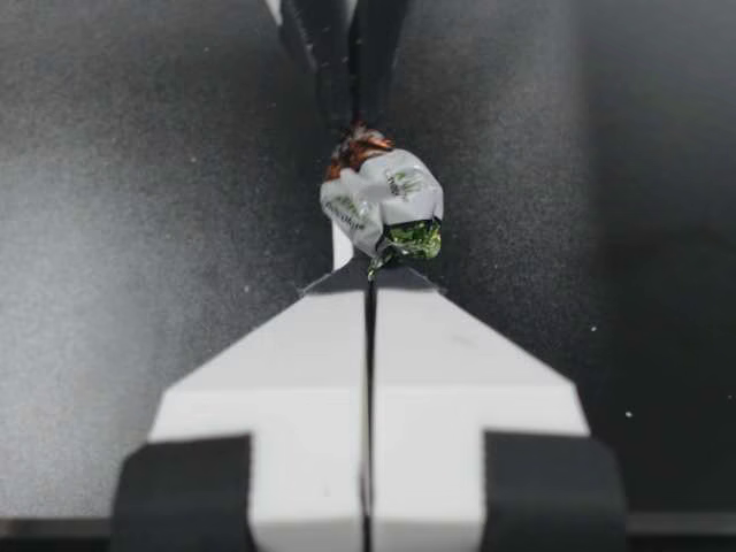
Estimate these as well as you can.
Can you tell how far the point at (481, 258) is from the camera?
35.5 cm from the camera.
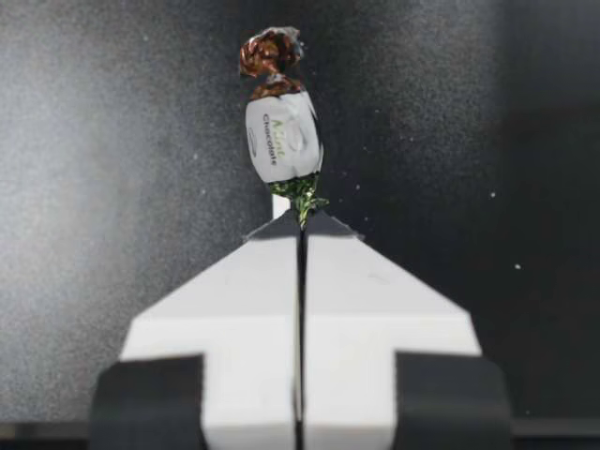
Can you tell how far the point at (480, 334) is from the camera?
32.9 cm from the camera.
